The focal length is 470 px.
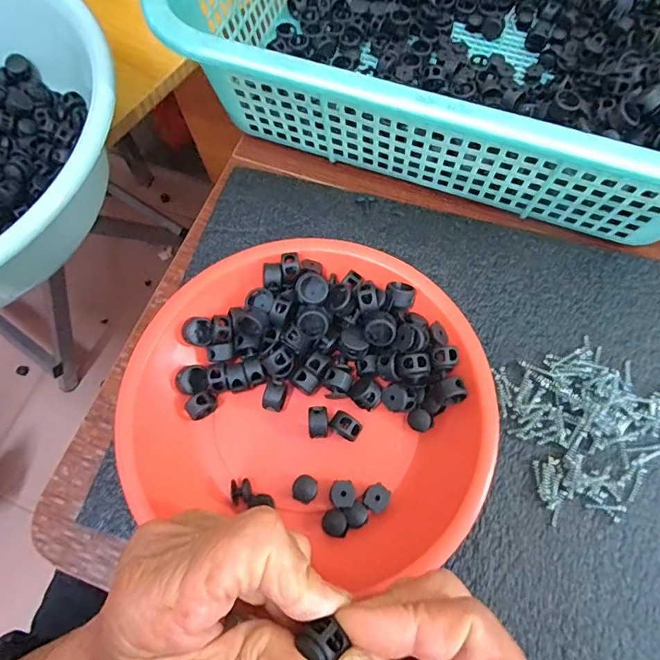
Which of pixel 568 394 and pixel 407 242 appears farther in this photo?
pixel 407 242

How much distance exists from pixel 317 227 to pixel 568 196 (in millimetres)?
158

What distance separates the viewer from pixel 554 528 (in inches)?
9.85

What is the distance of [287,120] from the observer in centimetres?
31.6

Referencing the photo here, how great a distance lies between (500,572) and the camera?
24.2cm

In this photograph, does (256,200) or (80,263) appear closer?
(256,200)

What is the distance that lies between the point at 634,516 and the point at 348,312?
189 millimetres

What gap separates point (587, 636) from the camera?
231 mm

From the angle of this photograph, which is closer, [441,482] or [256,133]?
[441,482]

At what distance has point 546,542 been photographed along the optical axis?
24.8 centimetres

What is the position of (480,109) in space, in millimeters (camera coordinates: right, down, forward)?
(75, -110, 234)

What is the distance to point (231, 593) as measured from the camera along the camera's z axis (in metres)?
0.146

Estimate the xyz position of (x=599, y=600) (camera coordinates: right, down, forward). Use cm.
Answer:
(13.7, 13.7, 23.8)

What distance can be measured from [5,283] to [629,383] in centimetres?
37.9

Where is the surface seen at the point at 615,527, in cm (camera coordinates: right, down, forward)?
(15.2, 10.5, 24.9)

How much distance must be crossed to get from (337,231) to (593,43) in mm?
254

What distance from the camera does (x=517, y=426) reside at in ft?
0.877

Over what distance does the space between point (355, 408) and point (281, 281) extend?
0.086 meters

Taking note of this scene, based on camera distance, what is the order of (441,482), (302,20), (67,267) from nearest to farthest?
(441,482)
(302,20)
(67,267)

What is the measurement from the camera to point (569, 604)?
0.777 feet

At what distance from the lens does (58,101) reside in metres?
0.396

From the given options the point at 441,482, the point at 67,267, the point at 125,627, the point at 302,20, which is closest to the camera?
the point at 125,627

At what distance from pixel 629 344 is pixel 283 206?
238 mm
